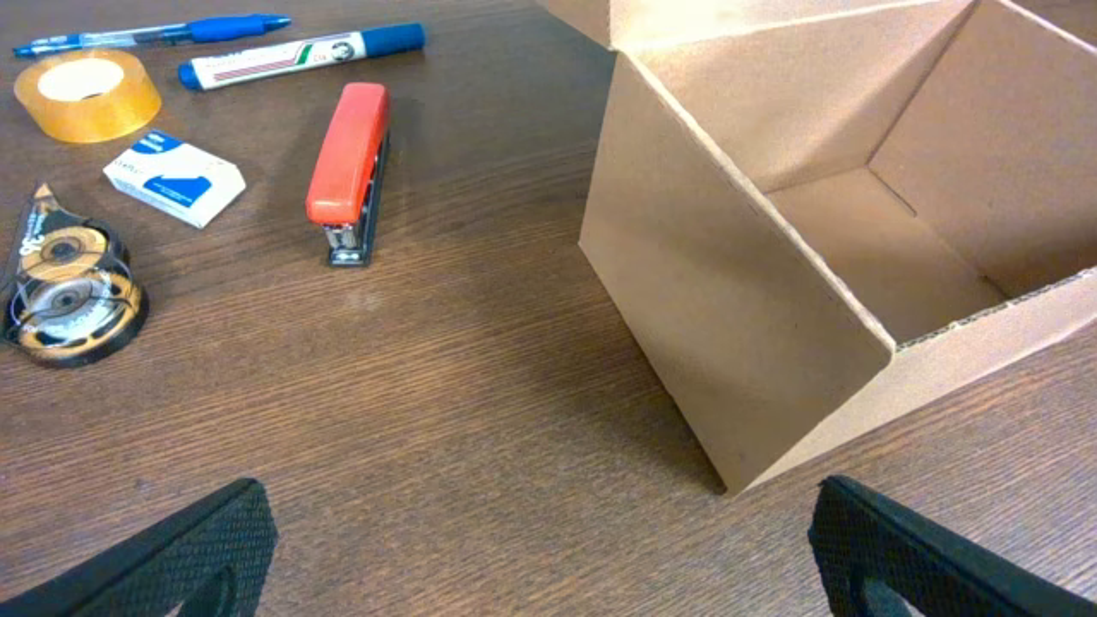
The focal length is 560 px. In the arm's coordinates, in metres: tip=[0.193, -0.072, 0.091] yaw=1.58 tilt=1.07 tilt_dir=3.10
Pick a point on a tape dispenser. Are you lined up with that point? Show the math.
Tape dispenser: pixel (77, 302)
Going straight down, the gripper lands at: (516, 597)
Offset right in the picture ≈ -0.172 m
Offset up in the picture ≈ 0.096 m
Picture right, in the arm's axes = (cos(yaw), sin(yaw)) = (cos(1.58), sin(1.58)) = (-0.009, 1.000)
Picture up, in the arm's axes = (-sin(yaw), cos(yaw)) = (-1.000, -0.009)
Move = offset right * picture right + offset up * picture up = -0.172 * (-0.009, 1.000) + 0.096 * (-1.000, -0.009) = (-0.094, -0.173) m
New position = tip + move = (0.193, -0.072) + (-0.094, -0.173) = (0.099, -0.245) m
Distance to move = sqrt((-0.094)^2 + (-0.173)^2) = 0.197 m
Lined up (within 0.02 m)? 0.197 >= 0.02, so no
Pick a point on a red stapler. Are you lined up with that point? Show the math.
Red stapler: pixel (345, 189)
Going straight down, the gripper lands at: (516, 597)
Offset right in the picture ≈ -0.076 m
Offset up in the picture ≈ 0.139 m
Picture right, in the arm's axes = (cos(yaw), sin(yaw)) = (cos(1.58), sin(1.58)) = (-0.009, 1.000)
Picture up, in the arm's axes = (-sin(yaw), cos(yaw)) = (-1.000, -0.009)
Move = offset right * picture right + offset up * picture up = -0.076 * (-0.009, 1.000) + 0.139 * (-1.000, -0.009) = (-0.138, -0.077) m
New position = tip + move = (0.193, -0.072) + (-0.138, -0.077) = (0.055, -0.149) m
Distance to move = sqrt((-0.138)^2 + (-0.077)^2) = 0.158 m
Lined up (within 0.02 m)? 0.158 >= 0.02, so no
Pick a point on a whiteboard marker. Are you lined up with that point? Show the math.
Whiteboard marker: pixel (215, 71)
Going straight down, the gripper lands at: (516, 597)
Offset right in the picture ≈ -0.176 m
Offset up in the picture ≈ 0.252 m
Picture right, in the arm's axes = (cos(yaw), sin(yaw)) = (cos(1.58), sin(1.58)) = (-0.009, 1.000)
Picture up, in the arm's axes = (-sin(yaw), cos(yaw)) = (-1.000, -0.009)
Move = offset right * picture right + offset up * picture up = -0.176 * (-0.009, 1.000) + 0.252 * (-1.000, -0.009) = (-0.250, -0.178) m
New position = tip + move = (0.193, -0.072) + (-0.250, -0.178) = (-0.057, -0.250) m
Distance to move = sqrt((-0.250)^2 + (-0.178)^2) = 0.307 m
Lined up (within 0.02 m)? 0.307 >= 0.02, so no
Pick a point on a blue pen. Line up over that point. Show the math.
Blue pen: pixel (218, 28)
Going straight down, the gripper lands at: (516, 597)
Offset right in the picture ≈ -0.190 m
Offset up in the picture ≈ 0.299 m
Picture right, in the arm's axes = (cos(yaw), sin(yaw)) = (cos(1.58), sin(1.58)) = (-0.009, 1.000)
Picture up, in the arm's axes = (-sin(yaw), cos(yaw)) = (-1.000, -0.009)
Move = offset right * picture right + offset up * picture up = -0.190 * (-0.009, 1.000) + 0.299 * (-1.000, -0.009) = (-0.297, -0.193) m
New position = tip + move = (0.193, -0.072) + (-0.297, -0.193) = (-0.104, -0.265) m
Distance to move = sqrt((-0.297)^2 + (-0.193)^2) = 0.354 m
Lined up already (within 0.02 m)? 0.354 >= 0.02, so no
